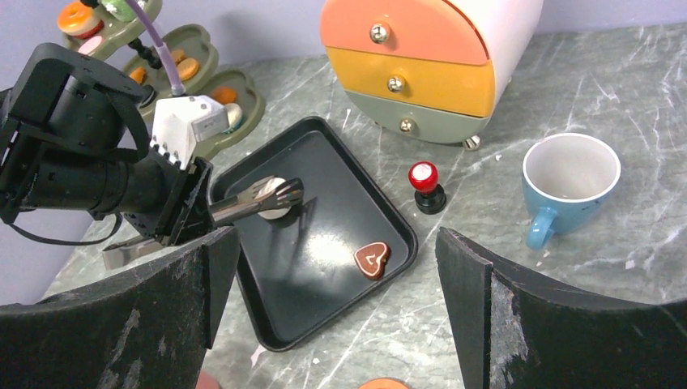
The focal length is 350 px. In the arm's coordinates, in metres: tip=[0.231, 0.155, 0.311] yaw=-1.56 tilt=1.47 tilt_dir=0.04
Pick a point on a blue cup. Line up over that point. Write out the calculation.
Blue cup: at (571, 164)
Going straight down, the gripper lands at: (435, 356)
Error right in the picture ≈ 0.179 m
Error up in the picture ≈ 0.171 m
Picture right, in the arm's axes = (cos(yaw), sin(yaw)) = (cos(-1.56), sin(-1.56)) = (0.011, -1.000)
Picture up, in the arm's axes = (-sin(yaw), cos(yaw)) = (1.000, 0.011)
Move = error right × picture right + error up × picture up = 0.179 × (0.011, -1.000) + 0.171 × (1.000, 0.011) = (0.173, -0.177) m
Target = tip + move = (0.231, 0.155) + (0.173, -0.177) = (0.404, -0.022) m
Length of the move = √(0.173² + (-0.177)²) = 0.248 m
Lined up already (within 0.02 m)? 0.248 ≥ 0.02, so no
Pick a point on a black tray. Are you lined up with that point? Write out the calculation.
Black tray: at (301, 279)
Going straight down, the gripper lands at: (435, 356)
Error right in the picture ≈ -0.171 m
Error up in the picture ≈ 0.109 m
Picture right, in the arm's axes = (cos(yaw), sin(yaw)) = (cos(-1.56), sin(-1.56)) = (0.011, -1.000)
Picture up, in the arm's axes = (-sin(yaw), cos(yaw)) = (1.000, 0.011)
Move = error right × picture right + error up × picture up = -0.171 × (0.011, -1.000) + 0.109 × (1.000, 0.011) = (0.107, 0.172) m
Target = tip + move = (0.231, 0.155) + (0.107, 0.172) = (0.338, 0.327) m
Length of the move = √(0.107² + 0.172²) = 0.203 m
Lined up (within 0.02 m)? 0.203 ≥ 0.02, so no
